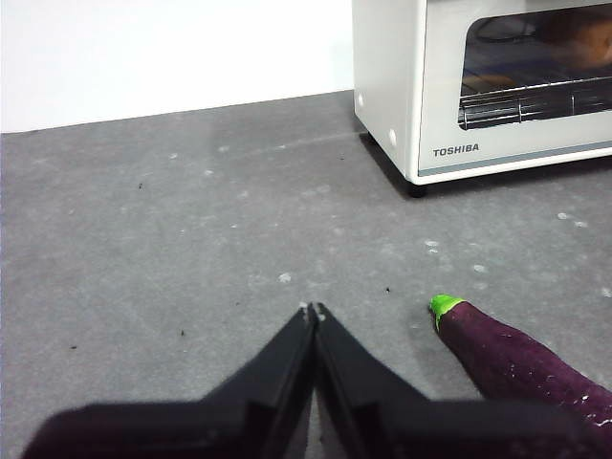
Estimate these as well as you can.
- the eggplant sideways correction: 98mm right.
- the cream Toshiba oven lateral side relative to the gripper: Right.
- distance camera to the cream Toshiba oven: 353mm.
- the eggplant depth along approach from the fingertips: 77mm.
